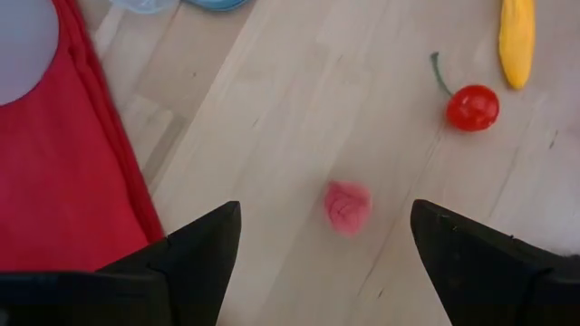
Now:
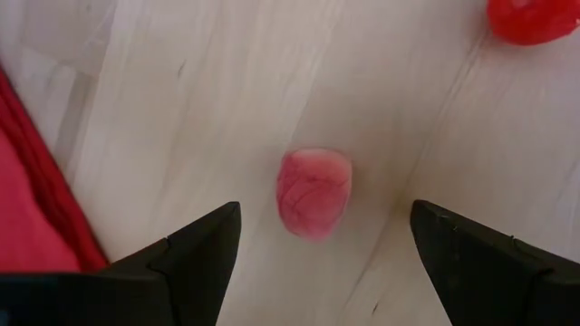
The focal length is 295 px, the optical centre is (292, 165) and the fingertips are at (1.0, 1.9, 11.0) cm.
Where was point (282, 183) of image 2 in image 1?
[330, 197]
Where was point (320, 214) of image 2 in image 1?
[355, 217]
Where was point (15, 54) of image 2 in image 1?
[127, 96]
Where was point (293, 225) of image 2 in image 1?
[338, 224]
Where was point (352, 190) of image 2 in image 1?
[372, 205]
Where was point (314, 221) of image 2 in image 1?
[351, 222]
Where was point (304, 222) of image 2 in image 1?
[346, 221]
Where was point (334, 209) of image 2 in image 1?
[361, 216]
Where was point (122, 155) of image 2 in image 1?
[199, 176]
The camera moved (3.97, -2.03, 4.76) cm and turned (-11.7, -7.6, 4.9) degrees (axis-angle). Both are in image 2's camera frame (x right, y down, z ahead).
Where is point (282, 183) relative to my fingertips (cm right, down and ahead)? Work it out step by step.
In image 1: (330, 197)
Lens distortion: small
Without the rotation = (330, 197) rotated by (11.7, 7.6, -4.9) degrees = (371, 131)
Shift in x = 371 − 282 = 89 px
Pixels from centre = 371 − 292 = 79 px
Depth = (focal length × move right − pixels from centre × move ahead) ÷ shift = (295 × 3.97 − 79 × 4.76) ÷ 89 = (1171.15 − 376.04) ÷ 89 = 795.11 ÷ 89 = 8.9 cm
Right of the camera = (x − centre x) × depth ÷ focal length = (282 − 292) × 8.9 ÷ 295 = -0.3 cm
Down from the camera = (y − centre y) × depth ÷ focal length = (183 − 165) × 8.9 ÷ 295 = 0.5 cm
Offset = (right, down, depth) − fingertips = (-0.3, 0.5, 8.9) − (1.0, 1.9, 11.0) = (-1.3, -1.4, -2.1) cm
Would closing now pinch that exact spot? no
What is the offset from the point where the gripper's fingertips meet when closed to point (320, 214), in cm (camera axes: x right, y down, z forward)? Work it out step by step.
In image 1: (355, 217)
Lens distortion: small
Without the rotation = (355, 217) rotated by (11.7, 7.6, -4.9) degrees = (398, 150)
Shift in x = 398 − 320 = 78 px
Pixels from centre = 398 − 292 = 106 px
Depth = (focal length × move right − pixels from centre × move ahead) ÷ shift = (295 × 3.97 − 106 × 4.76) ÷ 78 = (1171.15 − 504.56) ÷ 78 = 666.59 ÷ 78 = 8.5 cm
Right of the camera = (x − centre x) × depth ÷ focal length = (320 − 292) × 8.5 ÷ 295 = 0.8 cm
Down from the camera = (y − centre y) × depth ÷ focal length = (214 − 165) × 8.5 ÷ 295 = 1.4 cm
Offset = (right, down, depth) − fingertips = (0.8, 1.4, 8.5) − (1.0, 1.9, 11.0) = (-0.2, -0.5, -2.5) cm
Would closing now pinch that exact spot? maybe
